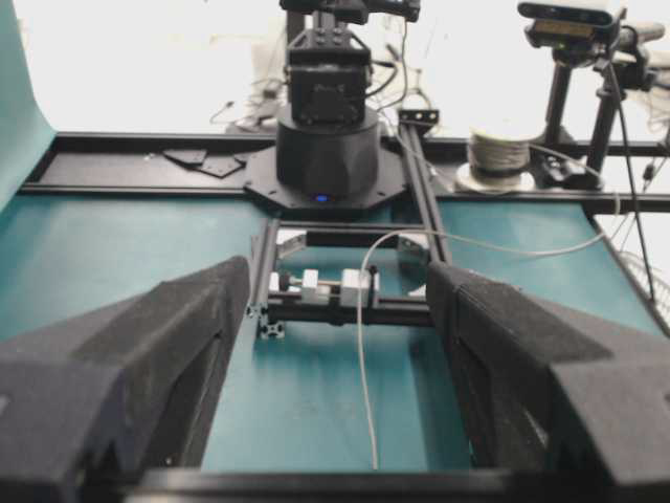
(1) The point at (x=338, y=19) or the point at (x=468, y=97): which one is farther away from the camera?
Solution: the point at (x=468, y=97)
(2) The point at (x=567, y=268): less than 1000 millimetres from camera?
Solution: yes
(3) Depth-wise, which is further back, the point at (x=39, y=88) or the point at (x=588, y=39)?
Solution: the point at (x=39, y=88)
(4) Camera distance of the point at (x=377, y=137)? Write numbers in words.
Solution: seven hundred sixty-nine millimetres
